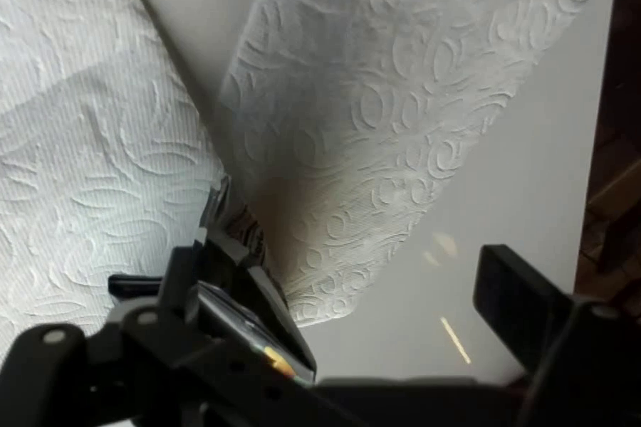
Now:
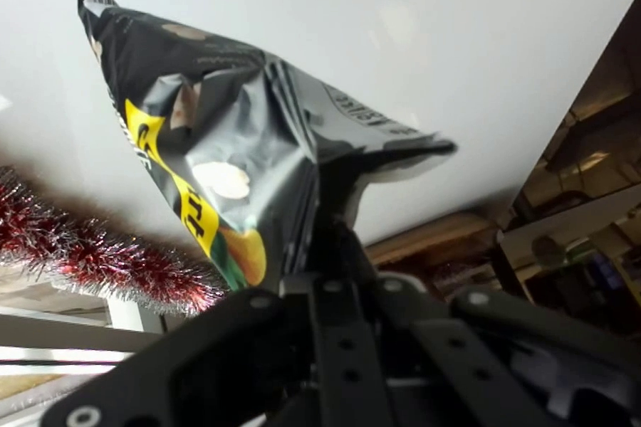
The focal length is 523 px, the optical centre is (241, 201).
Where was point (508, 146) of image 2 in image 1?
hidden
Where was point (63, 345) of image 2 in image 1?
out of view
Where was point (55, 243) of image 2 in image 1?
out of view
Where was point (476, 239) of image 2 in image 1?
hidden
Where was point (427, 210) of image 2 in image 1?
hidden
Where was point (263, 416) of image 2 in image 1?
on the gripper
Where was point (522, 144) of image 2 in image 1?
hidden
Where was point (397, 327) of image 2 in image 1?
on the gripper
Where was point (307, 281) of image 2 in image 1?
on the gripper
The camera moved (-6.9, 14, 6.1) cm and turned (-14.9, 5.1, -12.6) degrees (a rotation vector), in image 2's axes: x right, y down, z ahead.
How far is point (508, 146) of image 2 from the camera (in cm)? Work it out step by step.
In image 1: hidden, so can't triangulate
Depth by eye ≈ 72.2 cm
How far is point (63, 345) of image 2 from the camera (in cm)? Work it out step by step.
In image 1: out of view, so can't triangulate
Depth by eye ≈ 74.6 cm
